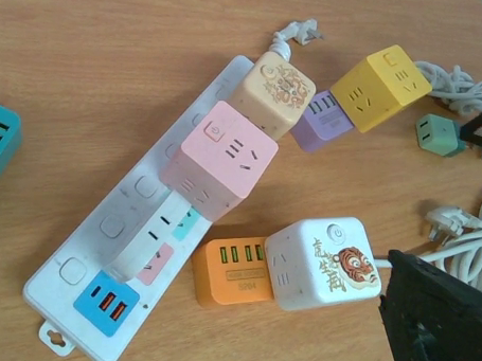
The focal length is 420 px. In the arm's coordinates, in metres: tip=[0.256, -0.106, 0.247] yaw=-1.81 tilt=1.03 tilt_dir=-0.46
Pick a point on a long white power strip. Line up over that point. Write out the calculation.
Long white power strip: pixel (97, 312)
Where the gripper would land: (77, 338)
Offset right in the picture ≈ 0.011 m
Offset up in the picture ≈ 0.016 m
Picture right, in the arm's axes = (cos(yaw), sin(yaw)) = (cos(-1.81), sin(-1.81)) = (-0.237, -0.972)
Picture up, in the arm's axes = (-sin(yaw), cos(yaw)) = (0.972, -0.237)
Move = offset right × picture right + offset up × picture up = 0.011 × (-0.237, -0.972) + 0.016 × (0.972, -0.237) = (0.013, -0.014) m
Goal = tip + move = (0.256, -0.106) + (0.013, -0.014) = (0.269, -0.120) m
Length of the move = √(0.013² + (-0.014)²) = 0.019 m
Already lined up (within 0.02 m)? 0.019 < 0.02, so yes
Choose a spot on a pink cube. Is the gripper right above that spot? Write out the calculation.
Pink cube: pixel (220, 161)
Where the gripper would land: (77, 338)
Offset right in the picture ≈ 0.077 m
Offset up in the picture ≈ 0.111 m
Picture right, in the arm's axes = (cos(yaw), sin(yaw)) = (cos(-1.81), sin(-1.81)) = (-0.237, -0.972)
Picture up, in the arm's axes = (-sin(yaw), cos(yaw)) = (0.972, -0.237)
Move = offset right × picture right + offset up × picture up = 0.077 × (-0.237, -0.972) + 0.111 × (0.972, -0.237) = (0.090, -0.101) m
Goal = tip + move = (0.256, -0.106) + (0.090, -0.101) = (0.346, -0.207) m
Length of the move = √(0.090² + (-0.101)²) = 0.135 m
Lined up (within 0.02 m)? 0.135 ≥ 0.02, so no
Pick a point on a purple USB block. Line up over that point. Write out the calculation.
Purple USB block: pixel (324, 122)
Where the gripper would land: (77, 338)
Offset right in the picture ≈ 0.219 m
Offset up in the picture ≈ 0.205 m
Picture right, in the arm's axes = (cos(yaw), sin(yaw)) = (cos(-1.81), sin(-1.81)) = (-0.237, -0.972)
Picture up, in the arm's axes = (-sin(yaw), cos(yaw)) = (0.972, -0.237)
Move = offset right × picture right + offset up × picture up = 0.219 × (-0.237, -0.972) + 0.205 × (0.972, -0.237) = (0.147, -0.261) m
Goal = tip + move = (0.256, -0.106) + (0.147, -0.261) = (0.403, -0.367) m
Length of the move = √(0.147² + (-0.261)²) = 0.300 m
Already lined up (within 0.02 m)? 0.300 ≥ 0.02, so no
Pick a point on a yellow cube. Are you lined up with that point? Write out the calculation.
Yellow cube: pixel (385, 82)
Where the gripper would land: (77, 338)
Offset right in the picture ≈ 0.244 m
Offset up in the picture ≈ 0.219 m
Picture right, in the arm's axes = (cos(yaw), sin(yaw)) = (cos(-1.81), sin(-1.81)) = (-0.237, -0.972)
Picture up, in the arm's axes = (-sin(yaw), cos(yaw)) = (0.972, -0.237)
Move = offset right × picture right + offset up × picture up = 0.244 × (-0.237, -0.972) + 0.219 × (0.972, -0.237) = (0.155, -0.289) m
Goal = tip + move = (0.256, -0.106) + (0.155, -0.289) = (0.411, -0.395) m
Length of the move = √(0.155² + (-0.289)²) = 0.328 m
Lined up (within 0.02 m)? 0.328 ≥ 0.02, so no
